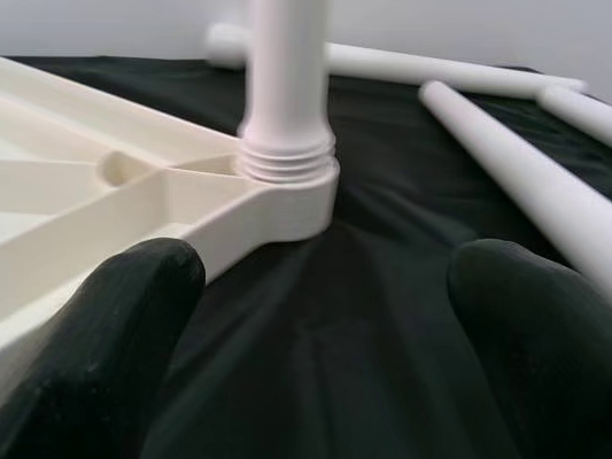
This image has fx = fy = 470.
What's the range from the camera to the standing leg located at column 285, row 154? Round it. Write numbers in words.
twenty-four centimetres
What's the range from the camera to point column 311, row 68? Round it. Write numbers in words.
twenty-three centimetres
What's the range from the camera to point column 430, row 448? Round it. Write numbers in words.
sixteen centimetres
